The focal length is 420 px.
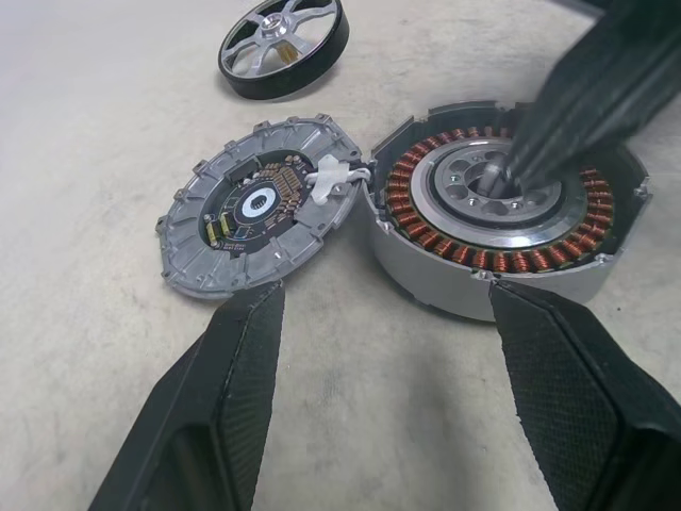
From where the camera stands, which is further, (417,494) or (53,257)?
(53,257)

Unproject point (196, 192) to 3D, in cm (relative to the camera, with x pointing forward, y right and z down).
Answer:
(16.4, -5.7, -2.6)

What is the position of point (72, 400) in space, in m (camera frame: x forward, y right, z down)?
(0.126, -0.082, 0.043)

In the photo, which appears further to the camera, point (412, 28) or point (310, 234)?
point (412, 28)

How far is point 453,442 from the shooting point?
0.321ft

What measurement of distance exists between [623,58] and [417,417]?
102 mm

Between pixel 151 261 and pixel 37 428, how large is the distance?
0.063 meters

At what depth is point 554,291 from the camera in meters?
0.102

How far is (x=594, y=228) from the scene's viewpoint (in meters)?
0.109

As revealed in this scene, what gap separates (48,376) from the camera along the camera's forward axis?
0.439 feet

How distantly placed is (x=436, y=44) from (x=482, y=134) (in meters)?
0.103

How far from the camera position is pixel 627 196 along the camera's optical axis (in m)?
0.114

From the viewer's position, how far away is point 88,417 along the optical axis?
0.122 m

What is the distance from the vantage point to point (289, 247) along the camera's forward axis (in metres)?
0.126

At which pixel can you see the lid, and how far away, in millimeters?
[262,208], 147 millimeters

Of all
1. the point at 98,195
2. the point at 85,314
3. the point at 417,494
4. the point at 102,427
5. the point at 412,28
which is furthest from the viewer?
the point at 412,28

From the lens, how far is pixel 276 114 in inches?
8.02

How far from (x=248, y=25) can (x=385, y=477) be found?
217 millimetres
